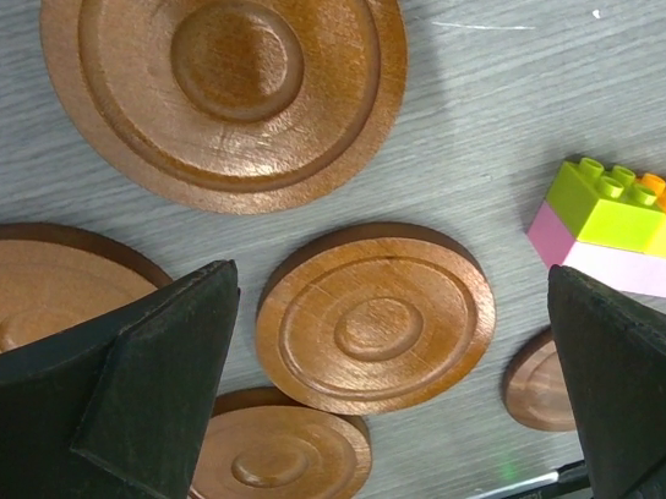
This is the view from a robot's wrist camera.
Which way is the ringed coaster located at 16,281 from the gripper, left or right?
left
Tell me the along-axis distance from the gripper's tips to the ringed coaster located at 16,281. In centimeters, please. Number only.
2.3
